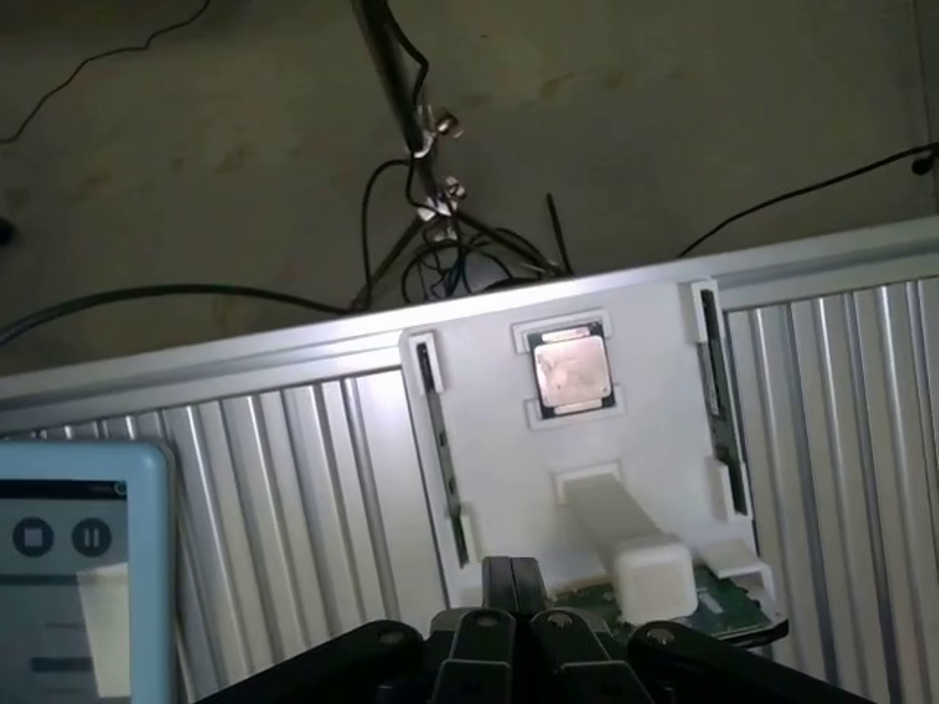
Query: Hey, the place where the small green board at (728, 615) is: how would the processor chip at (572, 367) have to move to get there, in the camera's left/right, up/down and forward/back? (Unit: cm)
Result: right 7.6 centimetres, down 13.1 centimetres, back 4.0 centimetres
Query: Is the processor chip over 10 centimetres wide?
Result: no
